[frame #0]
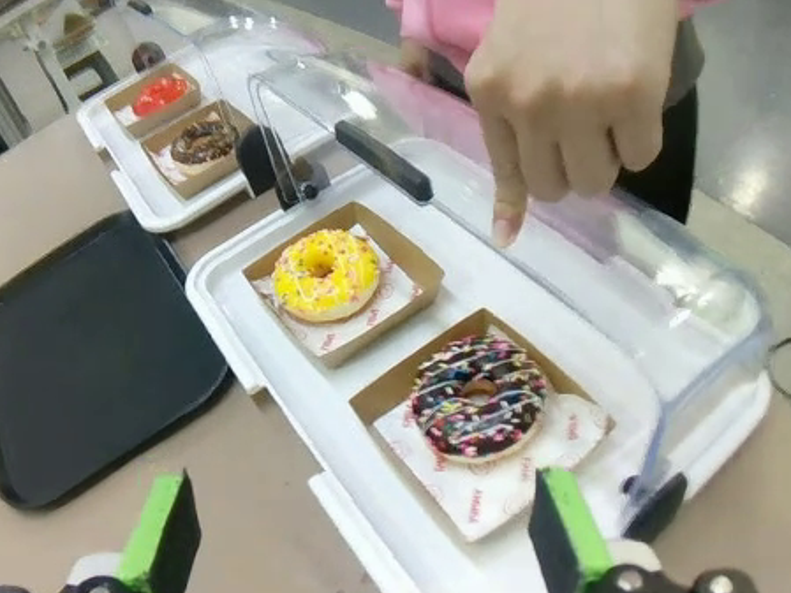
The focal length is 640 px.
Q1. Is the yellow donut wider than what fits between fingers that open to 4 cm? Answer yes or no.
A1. yes

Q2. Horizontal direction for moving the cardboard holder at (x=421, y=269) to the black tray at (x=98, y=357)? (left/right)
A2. left

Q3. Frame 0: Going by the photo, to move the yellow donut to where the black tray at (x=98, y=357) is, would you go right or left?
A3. left

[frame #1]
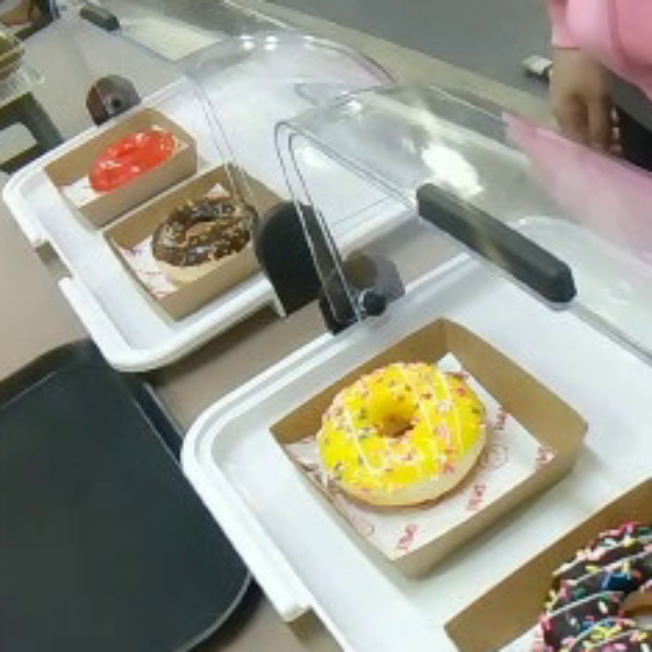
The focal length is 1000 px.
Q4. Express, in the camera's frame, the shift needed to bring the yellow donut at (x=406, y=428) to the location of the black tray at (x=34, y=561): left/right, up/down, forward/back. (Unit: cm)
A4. left 23.9, down 8.5 and forward 4.7

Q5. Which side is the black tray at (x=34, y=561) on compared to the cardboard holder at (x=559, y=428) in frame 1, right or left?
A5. left

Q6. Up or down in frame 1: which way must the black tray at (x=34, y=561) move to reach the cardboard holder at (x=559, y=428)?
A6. up

